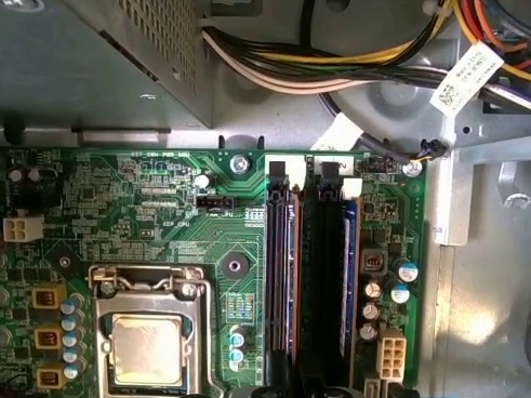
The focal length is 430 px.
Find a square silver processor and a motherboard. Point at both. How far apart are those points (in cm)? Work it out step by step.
Square silver processor: pixel (146, 339), depth ≈ 18.6 cm
Motherboard: pixel (96, 284), depth ≈ 18.6 cm
Difference in the image plane ≈ 3.2 cm
Depth difference = 18.6 - 18.6 = 0.0 cm
Straight-line distance = √(difference in the image plane² + depth difference²) = √(3.2² + 0.0²) = 3.2 cm
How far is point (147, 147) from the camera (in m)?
0.185
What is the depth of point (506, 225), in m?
0.198
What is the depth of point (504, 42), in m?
0.151
